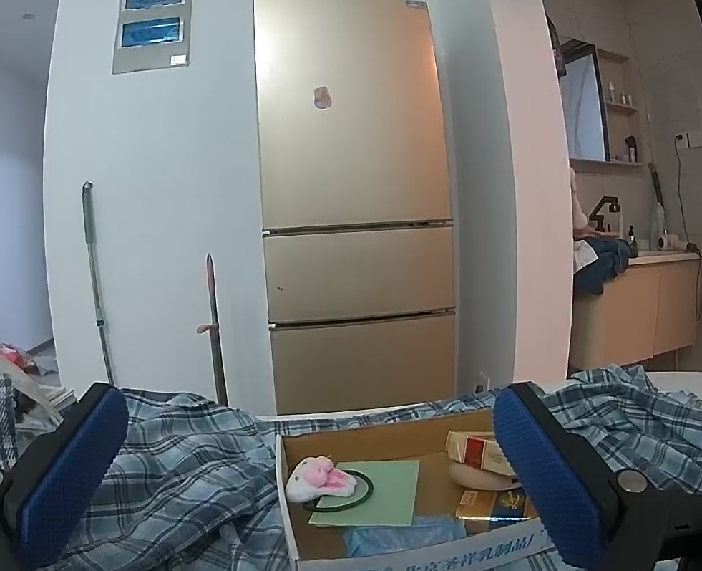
Q: how far between the surface at (536,135) and the surface at (479,283)
(Unit: m) Tell me briefly.
A: Roughly 0.592 m.
Q: hey which is further back, the surface at (361,225) or the surface at (189,540)
Answer in a sentence.
A: The surface at (361,225) is deeper.
Q: The surface at (479,283) is how far from the camera (m)? Answer in a sentence.
A: I'd say 1.631 m.
Q: Let me know the depth of the surface at (303,173). (Unit: m) Tell me briefly.
A: Approximately 1.124 m.
Q: What's the distance to the surface at (536,135) from the camera position (m)? Tell me briefly.
A: Somewhere near 1.306 m.
Q: What's the z-distance of the surface at (383,275) from the camera (m)? Tell me briefly.
A: 1.189 m.
